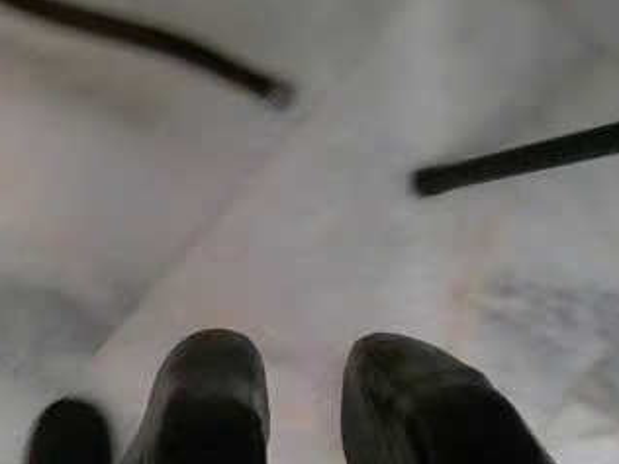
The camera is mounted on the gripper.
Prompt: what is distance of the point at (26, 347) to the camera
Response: Its depth is about 629 mm.

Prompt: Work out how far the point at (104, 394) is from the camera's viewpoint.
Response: Estimated at 633 mm.

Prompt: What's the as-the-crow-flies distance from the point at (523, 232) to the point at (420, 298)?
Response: Around 112 mm.

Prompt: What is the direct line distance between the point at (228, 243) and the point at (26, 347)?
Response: About 192 mm.

